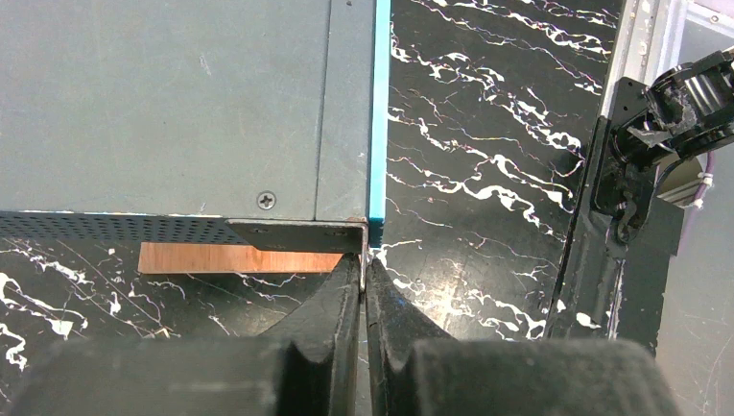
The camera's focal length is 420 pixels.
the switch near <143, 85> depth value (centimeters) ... 13
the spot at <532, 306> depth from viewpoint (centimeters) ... 45
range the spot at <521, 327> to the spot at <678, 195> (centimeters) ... 27
